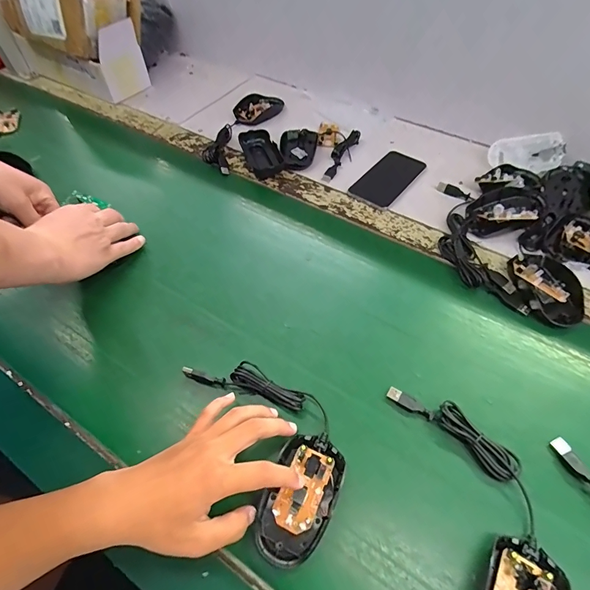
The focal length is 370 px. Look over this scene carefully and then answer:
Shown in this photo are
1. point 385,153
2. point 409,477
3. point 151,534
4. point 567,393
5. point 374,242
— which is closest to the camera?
point 151,534

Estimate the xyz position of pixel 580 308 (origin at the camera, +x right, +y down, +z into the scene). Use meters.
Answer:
(0.333, 0.016, 0.427)

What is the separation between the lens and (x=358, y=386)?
395mm

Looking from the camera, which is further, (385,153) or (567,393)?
(385,153)

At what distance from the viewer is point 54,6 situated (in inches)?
24.31

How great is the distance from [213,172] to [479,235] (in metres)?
0.426

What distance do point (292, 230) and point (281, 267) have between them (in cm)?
6.6

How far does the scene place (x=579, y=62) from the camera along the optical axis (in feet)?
2.136

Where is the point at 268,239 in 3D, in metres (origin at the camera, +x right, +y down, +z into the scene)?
(-0.037, -0.078, 0.517)

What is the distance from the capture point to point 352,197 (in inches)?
21.85

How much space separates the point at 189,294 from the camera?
1.514 feet

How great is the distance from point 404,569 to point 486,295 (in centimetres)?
30.6

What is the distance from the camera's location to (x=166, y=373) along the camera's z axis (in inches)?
16.53

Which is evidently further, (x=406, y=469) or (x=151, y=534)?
(x=406, y=469)

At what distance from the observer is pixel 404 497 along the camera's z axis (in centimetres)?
34.0

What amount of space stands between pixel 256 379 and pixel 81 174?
486mm

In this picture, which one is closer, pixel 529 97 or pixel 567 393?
pixel 567 393

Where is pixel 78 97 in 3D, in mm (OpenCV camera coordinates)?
(-462, -420, 780)

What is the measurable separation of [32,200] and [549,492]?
0.674 meters

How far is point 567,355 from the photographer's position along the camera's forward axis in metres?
0.408

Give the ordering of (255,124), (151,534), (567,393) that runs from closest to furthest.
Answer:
(151,534) → (567,393) → (255,124)

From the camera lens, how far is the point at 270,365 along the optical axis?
0.407 meters
